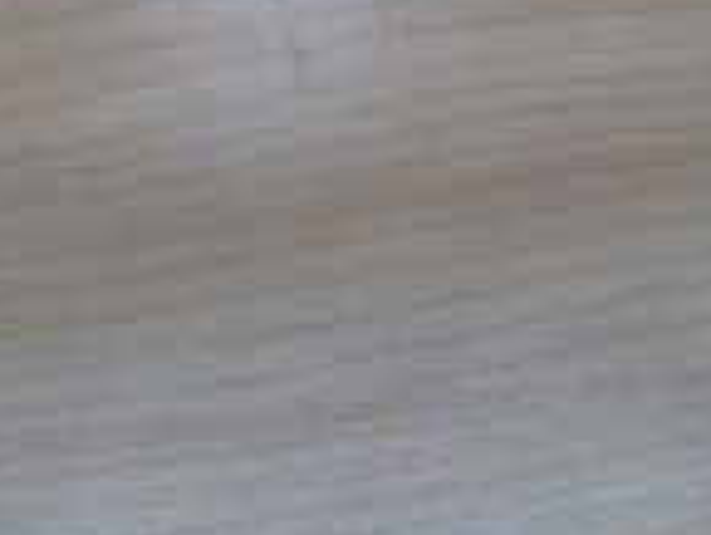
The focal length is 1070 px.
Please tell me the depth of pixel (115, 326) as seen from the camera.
126 millimeters.

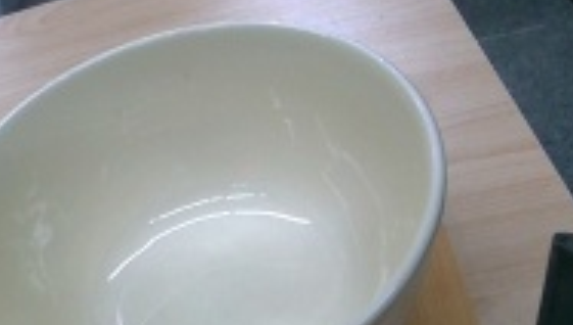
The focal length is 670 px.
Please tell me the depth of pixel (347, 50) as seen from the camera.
179 millimeters.

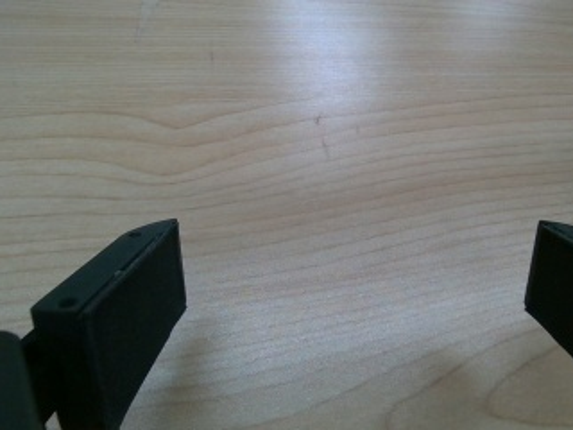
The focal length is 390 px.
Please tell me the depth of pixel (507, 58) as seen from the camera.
200 millimeters.

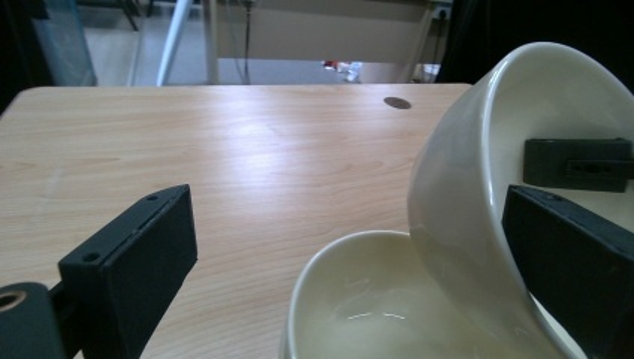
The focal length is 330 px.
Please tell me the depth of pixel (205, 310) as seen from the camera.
223 millimeters.

